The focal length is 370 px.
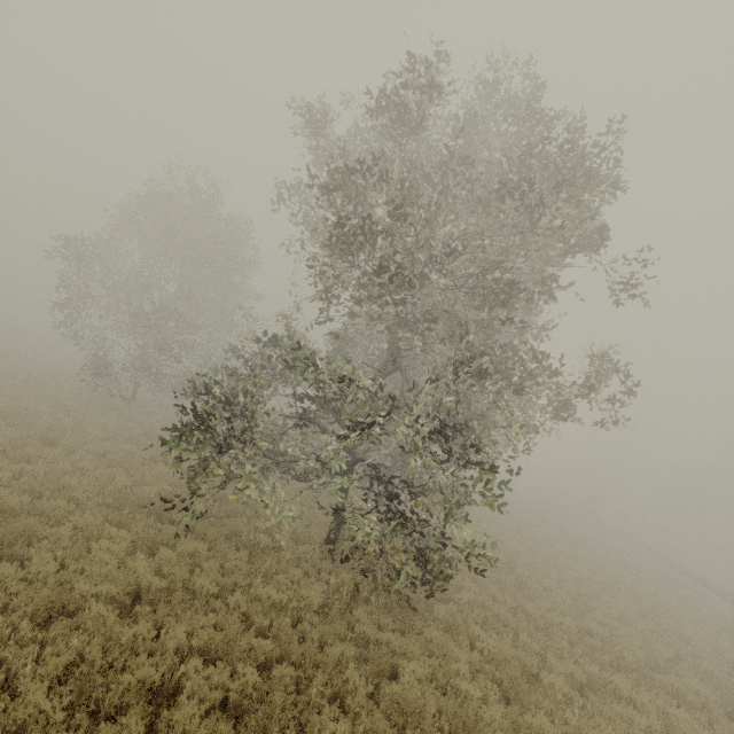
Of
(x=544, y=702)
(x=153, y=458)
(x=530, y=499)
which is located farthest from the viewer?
(x=530, y=499)

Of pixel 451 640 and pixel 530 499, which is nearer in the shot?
pixel 451 640

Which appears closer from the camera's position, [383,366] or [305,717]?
[305,717]

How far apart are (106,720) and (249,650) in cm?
238

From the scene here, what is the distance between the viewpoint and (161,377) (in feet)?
81.8

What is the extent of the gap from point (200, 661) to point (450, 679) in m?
5.01

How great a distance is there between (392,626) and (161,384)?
22034 millimetres

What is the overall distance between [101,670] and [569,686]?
34.0 ft

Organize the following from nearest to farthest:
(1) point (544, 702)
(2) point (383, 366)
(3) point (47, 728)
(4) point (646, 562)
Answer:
(3) point (47, 728)
(1) point (544, 702)
(2) point (383, 366)
(4) point (646, 562)

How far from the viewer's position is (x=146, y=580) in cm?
746

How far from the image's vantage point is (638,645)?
12945 millimetres

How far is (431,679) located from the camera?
7867mm

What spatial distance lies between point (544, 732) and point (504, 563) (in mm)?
10921

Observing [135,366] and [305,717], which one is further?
[135,366]

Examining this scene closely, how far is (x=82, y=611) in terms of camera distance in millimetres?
6512

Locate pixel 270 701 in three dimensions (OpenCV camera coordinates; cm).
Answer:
(-151, 520, 570)

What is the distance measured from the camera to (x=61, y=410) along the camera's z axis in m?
18.6

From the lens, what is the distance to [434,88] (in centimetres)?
762

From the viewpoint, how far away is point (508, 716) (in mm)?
7676

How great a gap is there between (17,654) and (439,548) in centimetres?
762
